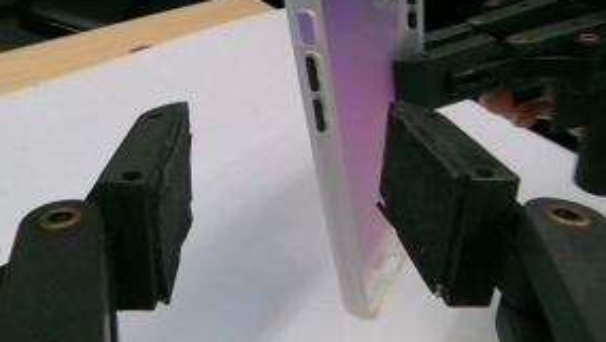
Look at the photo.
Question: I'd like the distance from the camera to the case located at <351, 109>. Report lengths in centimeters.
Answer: 15.2 centimeters

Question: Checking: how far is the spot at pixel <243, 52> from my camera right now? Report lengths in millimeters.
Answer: 532 millimeters

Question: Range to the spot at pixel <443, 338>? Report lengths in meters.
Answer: 0.326 meters

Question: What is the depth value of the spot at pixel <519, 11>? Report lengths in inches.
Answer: 8.1 inches

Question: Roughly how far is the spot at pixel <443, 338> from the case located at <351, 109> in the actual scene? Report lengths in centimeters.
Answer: 23.2 centimeters

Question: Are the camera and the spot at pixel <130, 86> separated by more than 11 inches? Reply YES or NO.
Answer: YES

